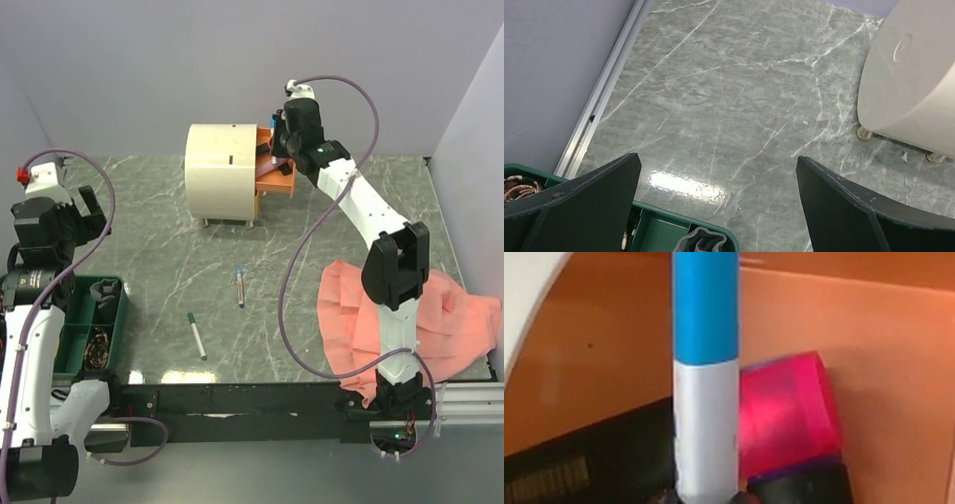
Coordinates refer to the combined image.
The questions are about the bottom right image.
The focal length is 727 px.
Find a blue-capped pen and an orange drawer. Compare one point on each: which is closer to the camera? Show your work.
Blue-capped pen: pixel (705, 335), depth ≈ 12.5 cm
Orange drawer: pixel (939, 409), depth ≈ 19.9 cm
Compare the depths: 12.5 < 19.9
Answer: blue-capped pen
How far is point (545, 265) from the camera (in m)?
0.160
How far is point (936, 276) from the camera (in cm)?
20.1
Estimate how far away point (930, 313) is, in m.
0.206
